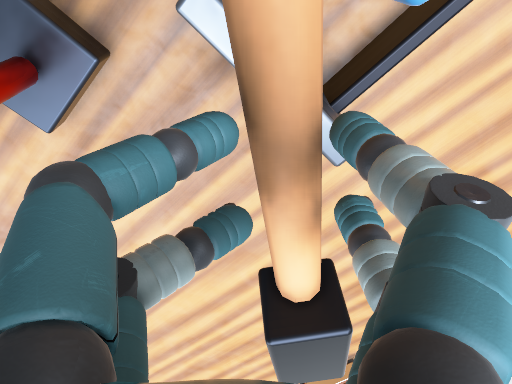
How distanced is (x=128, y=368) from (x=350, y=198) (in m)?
0.10

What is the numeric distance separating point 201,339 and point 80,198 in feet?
2.38

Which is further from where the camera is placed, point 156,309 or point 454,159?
point 156,309

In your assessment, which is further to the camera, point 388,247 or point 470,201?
point 388,247

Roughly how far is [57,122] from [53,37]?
9.6cm

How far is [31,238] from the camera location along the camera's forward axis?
5.6 centimetres

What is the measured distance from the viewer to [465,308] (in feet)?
0.16

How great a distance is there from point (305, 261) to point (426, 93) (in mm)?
338

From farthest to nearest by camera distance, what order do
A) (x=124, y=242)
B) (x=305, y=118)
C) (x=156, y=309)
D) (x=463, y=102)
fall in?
(x=156, y=309)
(x=124, y=242)
(x=463, y=102)
(x=305, y=118)

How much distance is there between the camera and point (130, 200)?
8.2 cm

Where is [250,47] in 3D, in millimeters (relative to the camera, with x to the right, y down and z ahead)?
(-2, -40, 91)

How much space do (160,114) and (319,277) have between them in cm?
31.5

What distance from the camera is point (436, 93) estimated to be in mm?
404

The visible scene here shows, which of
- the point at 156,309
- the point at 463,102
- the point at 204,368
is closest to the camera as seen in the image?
the point at 463,102

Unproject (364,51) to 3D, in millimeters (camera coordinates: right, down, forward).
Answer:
(119, -154, 364)

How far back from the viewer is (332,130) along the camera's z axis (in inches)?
4.53

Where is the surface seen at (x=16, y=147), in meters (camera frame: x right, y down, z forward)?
(-0.322, -0.060, 0.447)

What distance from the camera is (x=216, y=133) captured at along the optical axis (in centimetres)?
10.3

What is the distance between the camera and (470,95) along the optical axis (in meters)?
0.41

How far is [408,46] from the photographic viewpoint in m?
0.32

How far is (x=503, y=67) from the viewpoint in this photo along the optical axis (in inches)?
15.23

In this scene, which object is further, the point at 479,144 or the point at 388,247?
the point at 479,144
